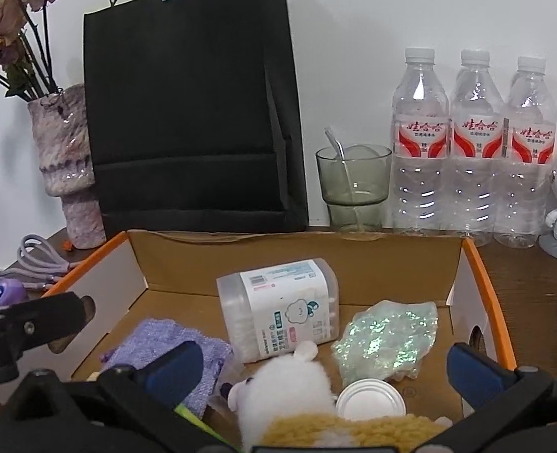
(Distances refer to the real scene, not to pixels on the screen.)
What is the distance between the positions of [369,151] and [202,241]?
234 millimetres

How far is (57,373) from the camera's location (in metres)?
0.259

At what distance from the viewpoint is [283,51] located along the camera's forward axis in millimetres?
371

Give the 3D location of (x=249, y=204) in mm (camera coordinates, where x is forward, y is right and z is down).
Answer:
(401, -32, -24)

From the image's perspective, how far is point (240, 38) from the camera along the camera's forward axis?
33.3 centimetres

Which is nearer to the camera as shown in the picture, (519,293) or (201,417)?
(201,417)

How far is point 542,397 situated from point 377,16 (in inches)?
17.02

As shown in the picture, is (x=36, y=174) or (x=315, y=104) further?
(x=36, y=174)

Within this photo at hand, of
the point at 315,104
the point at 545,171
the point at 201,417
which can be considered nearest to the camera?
the point at 201,417

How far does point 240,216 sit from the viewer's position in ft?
1.341

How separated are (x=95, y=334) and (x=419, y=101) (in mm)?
401

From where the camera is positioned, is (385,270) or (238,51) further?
(238,51)

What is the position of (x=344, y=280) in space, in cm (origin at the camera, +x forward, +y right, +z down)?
(31.8, 5.7, 4.7)

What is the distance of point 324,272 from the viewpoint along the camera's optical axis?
0.265 metres

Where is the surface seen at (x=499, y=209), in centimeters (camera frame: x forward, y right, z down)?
(38.0, 25.5, -2.4)

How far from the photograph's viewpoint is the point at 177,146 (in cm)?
40.3

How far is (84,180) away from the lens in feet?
1.567

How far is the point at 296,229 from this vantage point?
16.74 inches

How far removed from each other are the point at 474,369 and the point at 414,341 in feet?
0.380

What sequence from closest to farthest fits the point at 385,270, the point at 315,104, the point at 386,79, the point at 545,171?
the point at 385,270 < the point at 545,171 < the point at 386,79 < the point at 315,104

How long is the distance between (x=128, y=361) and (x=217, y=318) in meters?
0.102

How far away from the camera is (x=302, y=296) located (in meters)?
0.256

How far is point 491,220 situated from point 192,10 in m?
0.414
